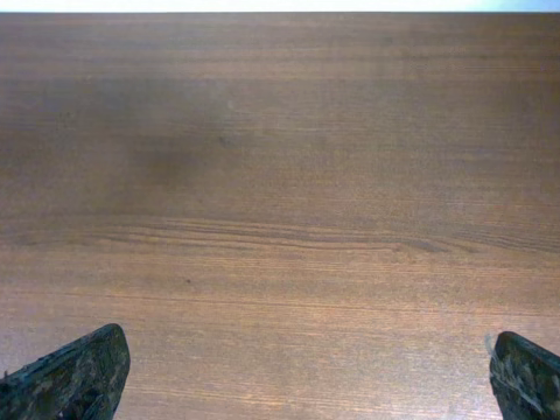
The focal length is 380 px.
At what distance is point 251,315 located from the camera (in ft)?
1.488

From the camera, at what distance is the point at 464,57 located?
57.2 centimetres

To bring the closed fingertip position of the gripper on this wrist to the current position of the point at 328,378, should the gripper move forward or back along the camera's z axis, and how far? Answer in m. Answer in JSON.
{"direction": "forward", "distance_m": 0.323}

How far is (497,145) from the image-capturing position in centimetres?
50.7

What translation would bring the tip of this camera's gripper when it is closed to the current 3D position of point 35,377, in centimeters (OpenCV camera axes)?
(-5.0, -0.6, -2.5)

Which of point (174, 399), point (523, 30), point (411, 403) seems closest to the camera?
point (411, 403)

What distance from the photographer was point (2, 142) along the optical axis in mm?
590

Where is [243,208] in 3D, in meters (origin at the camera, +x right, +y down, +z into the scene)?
(-0.047, -0.002, 0.508)

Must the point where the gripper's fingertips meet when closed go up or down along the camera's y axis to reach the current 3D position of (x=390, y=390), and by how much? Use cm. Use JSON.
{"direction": "down", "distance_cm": 16.3}

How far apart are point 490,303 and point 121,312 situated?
0.441m

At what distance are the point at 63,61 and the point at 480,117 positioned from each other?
663 mm

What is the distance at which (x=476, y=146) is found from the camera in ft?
1.670

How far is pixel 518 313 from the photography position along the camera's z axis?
42.0 centimetres

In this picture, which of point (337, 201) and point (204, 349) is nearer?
point (204, 349)

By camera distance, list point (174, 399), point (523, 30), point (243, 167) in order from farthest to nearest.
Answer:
point (523, 30) → point (243, 167) → point (174, 399)

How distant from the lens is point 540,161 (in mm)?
490

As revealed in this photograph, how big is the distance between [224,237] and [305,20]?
397 mm

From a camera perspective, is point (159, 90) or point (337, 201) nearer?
point (337, 201)

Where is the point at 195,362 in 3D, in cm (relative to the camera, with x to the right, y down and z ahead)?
(-9.5, 17.4, 44.0)

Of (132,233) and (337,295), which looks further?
(132,233)

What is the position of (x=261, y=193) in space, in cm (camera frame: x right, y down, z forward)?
(-2.3, -2.3, 51.4)

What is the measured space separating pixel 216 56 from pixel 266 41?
8.5 cm

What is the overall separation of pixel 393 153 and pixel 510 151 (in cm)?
16.4

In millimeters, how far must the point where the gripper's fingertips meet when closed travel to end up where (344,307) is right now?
366

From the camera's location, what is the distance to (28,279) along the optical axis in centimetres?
50.1

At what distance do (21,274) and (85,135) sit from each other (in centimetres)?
20.9

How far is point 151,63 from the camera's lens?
2.054 feet
